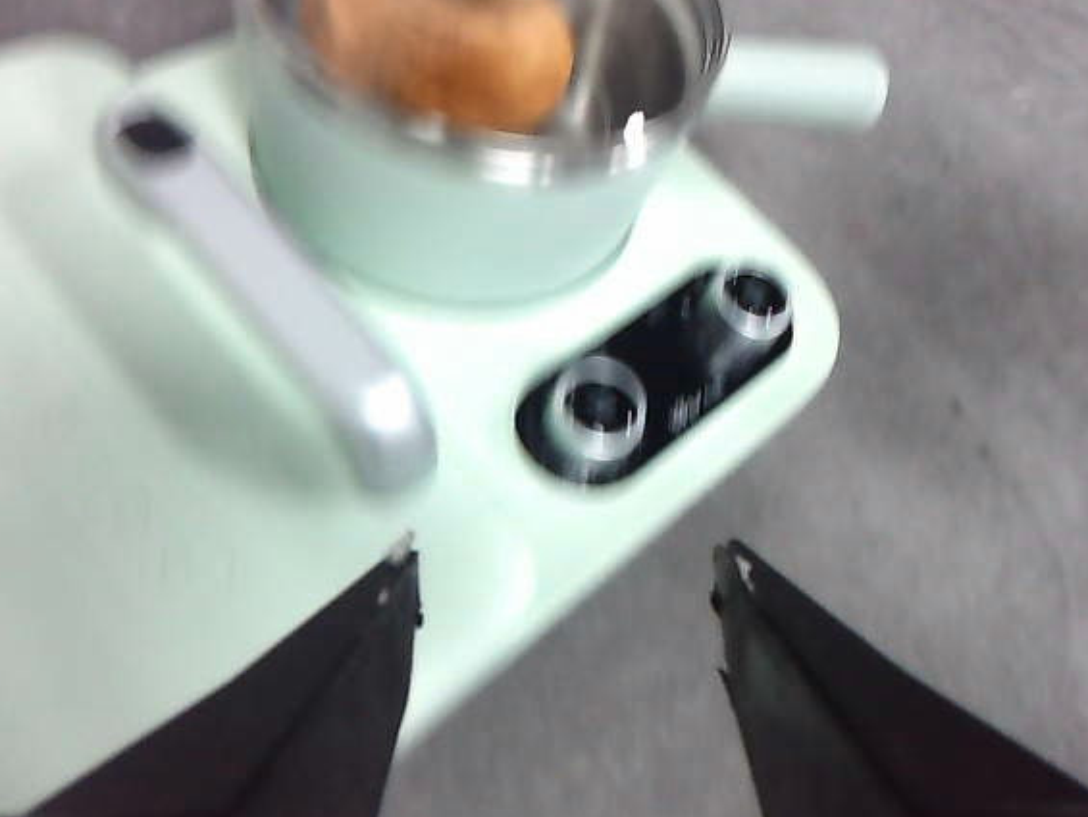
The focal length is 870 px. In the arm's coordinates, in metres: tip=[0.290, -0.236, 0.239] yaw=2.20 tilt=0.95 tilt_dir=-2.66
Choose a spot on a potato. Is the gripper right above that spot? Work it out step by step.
Potato: at (436, 31)
Going straight down, the gripper lands at: (445, 786)
Offset right in the image ≈ -0.030 m
Offset up in the image ≈ 0.196 m
Image right, in the arm's axes = (cos(yaw), sin(yaw)) = (cos(2.20), sin(2.20)) = (-0.589, 0.808)
Image up, in the arm's axes = (-sin(yaw), cos(yaw)) = (-0.808, -0.589)
Move = offset right × image right + offset up × image up = -0.030 × (-0.589, 0.808) + 0.196 × (-0.808, -0.589) = (-0.141, -0.140) m
Goal = tip + move = (0.290, -0.236) + (-0.141, -0.140) = (0.149, -0.376) m
Length of the move = √((-0.141)² + (-0.140)²) = 0.199 m
Lined up (within 0.02 m)? 0.199 ≥ 0.02, so no
